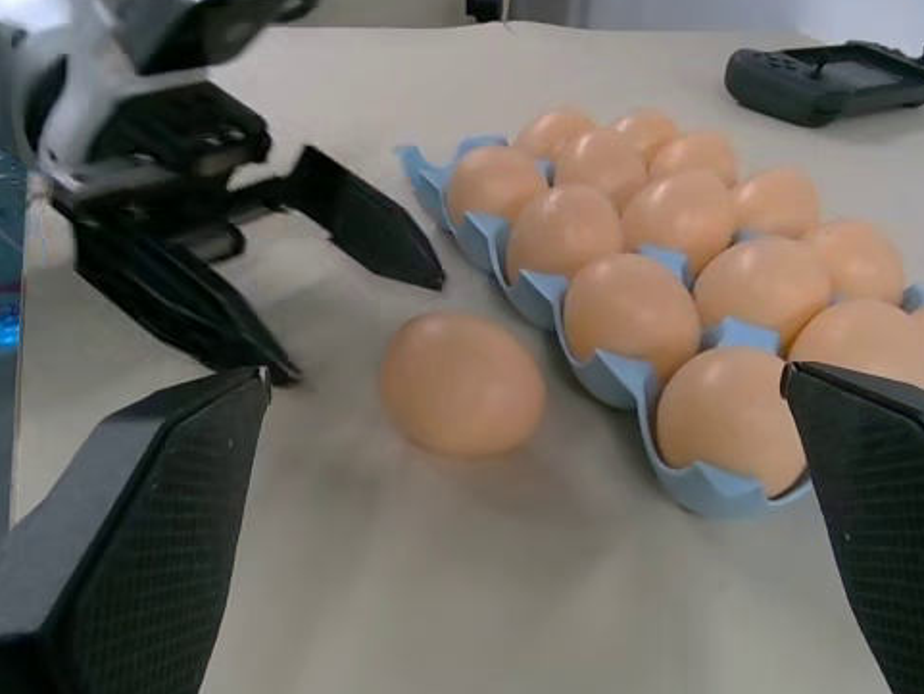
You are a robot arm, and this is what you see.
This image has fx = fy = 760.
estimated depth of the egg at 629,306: 22.8 centimeters
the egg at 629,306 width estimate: 4.2 centimeters
